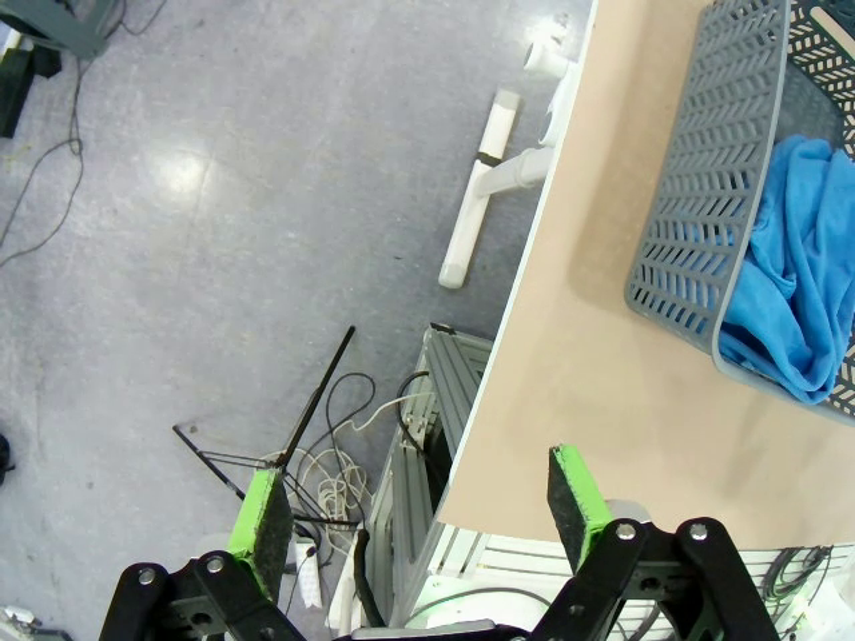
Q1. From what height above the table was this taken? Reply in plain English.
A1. The lens's height over the table is 32.9cm.

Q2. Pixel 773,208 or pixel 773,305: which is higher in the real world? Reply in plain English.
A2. Of pixel 773,208 and pixel 773,305, pixel 773,305 is higher.

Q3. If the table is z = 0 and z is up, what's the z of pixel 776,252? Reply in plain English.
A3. Measured up from the table, pixel 776,252 is at 9.2cm.

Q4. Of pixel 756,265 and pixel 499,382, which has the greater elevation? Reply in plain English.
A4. Of pixel 756,265 and pixel 499,382, pixel 756,265 is higher.

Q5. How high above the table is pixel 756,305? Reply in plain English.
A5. Measured up from the table, pixel 756,305 is at 11.4cm.

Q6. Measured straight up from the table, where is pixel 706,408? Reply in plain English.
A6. Pixel 706,408 is 0.0cm above the table.

